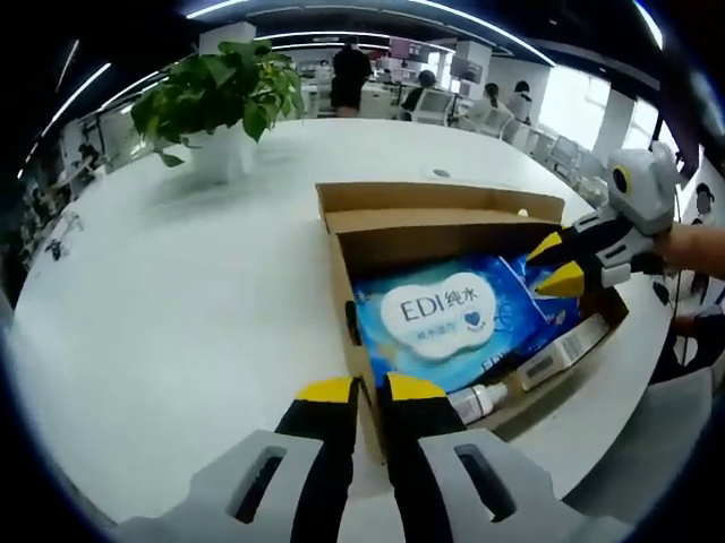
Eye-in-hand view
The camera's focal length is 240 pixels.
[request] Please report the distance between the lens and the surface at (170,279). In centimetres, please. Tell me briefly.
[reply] I'd estimate 23.2 cm.
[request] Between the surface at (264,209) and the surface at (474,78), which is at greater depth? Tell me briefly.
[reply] The surface at (474,78), it's more distant.
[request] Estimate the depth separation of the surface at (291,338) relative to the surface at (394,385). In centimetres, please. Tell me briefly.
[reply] 11.5 cm.
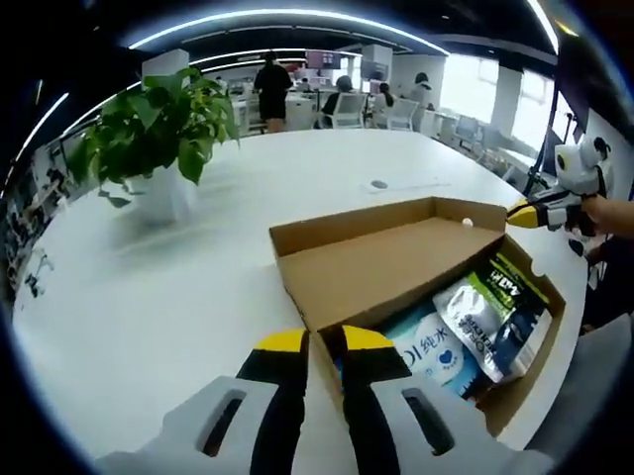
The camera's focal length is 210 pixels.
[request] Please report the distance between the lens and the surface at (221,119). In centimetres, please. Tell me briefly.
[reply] I'd estimate 32.3 cm.
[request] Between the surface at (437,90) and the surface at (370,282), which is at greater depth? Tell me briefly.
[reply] The surface at (437,90), it's more distant.
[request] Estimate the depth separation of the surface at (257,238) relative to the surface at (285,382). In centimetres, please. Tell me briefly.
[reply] 26.2 cm.
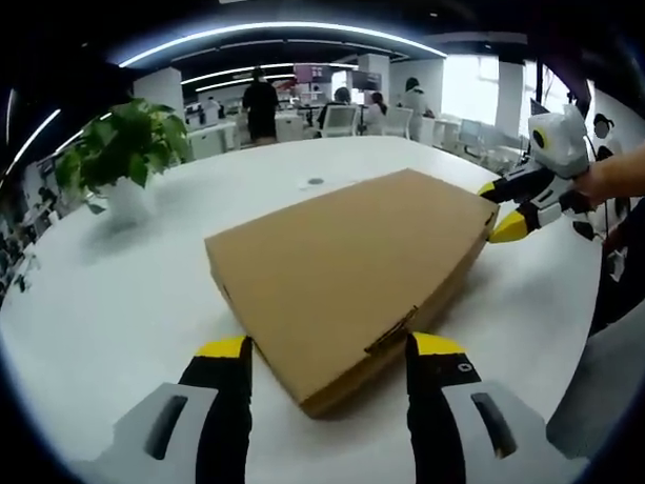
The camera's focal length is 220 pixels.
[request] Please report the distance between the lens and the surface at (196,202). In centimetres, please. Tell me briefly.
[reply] I'd estimate 46.6 cm.
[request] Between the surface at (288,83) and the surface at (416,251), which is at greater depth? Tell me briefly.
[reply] The surface at (288,83), it's more distant.
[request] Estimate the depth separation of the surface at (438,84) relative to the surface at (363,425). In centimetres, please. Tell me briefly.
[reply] 385.3 cm.
